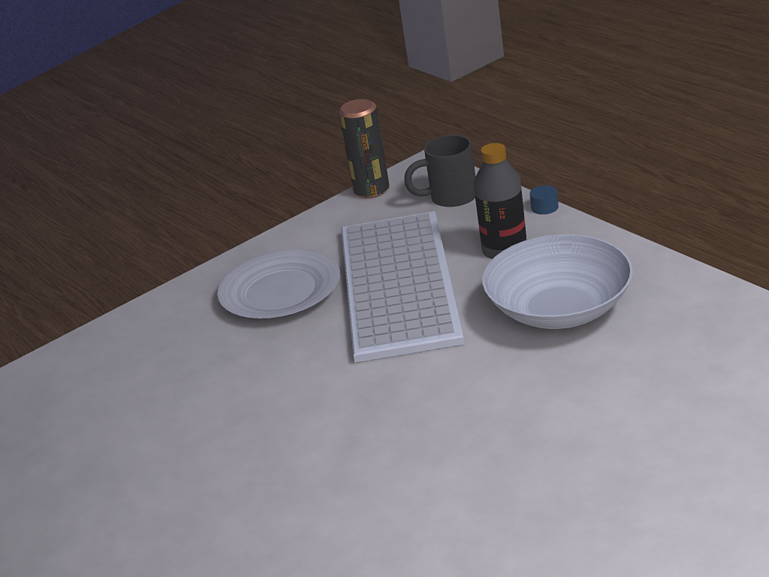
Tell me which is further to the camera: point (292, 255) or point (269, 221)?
point (269, 221)

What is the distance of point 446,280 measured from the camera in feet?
5.234

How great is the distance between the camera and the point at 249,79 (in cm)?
446.4

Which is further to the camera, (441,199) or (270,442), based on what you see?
(441,199)

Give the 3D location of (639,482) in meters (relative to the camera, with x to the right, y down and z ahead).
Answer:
(0.251, 0.191, 1.265)

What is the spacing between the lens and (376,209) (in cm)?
180.1

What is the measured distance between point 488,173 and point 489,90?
100.96 inches

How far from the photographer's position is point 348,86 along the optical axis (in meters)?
4.290

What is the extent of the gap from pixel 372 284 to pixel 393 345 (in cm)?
13.4

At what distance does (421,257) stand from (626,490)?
491 millimetres

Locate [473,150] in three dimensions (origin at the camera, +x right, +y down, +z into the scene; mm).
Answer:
(261, -405, 3769)

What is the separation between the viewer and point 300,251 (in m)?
1.706

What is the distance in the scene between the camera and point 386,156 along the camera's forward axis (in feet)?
12.535

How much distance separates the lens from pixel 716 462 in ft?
4.176

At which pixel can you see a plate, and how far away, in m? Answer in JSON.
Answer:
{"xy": [278, 283], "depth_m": 1.667}

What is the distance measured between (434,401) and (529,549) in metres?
0.254

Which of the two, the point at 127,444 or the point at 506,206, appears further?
the point at 506,206

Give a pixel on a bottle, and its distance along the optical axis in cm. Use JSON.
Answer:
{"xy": [499, 202], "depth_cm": 159.5}

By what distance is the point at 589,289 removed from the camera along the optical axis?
154.8cm
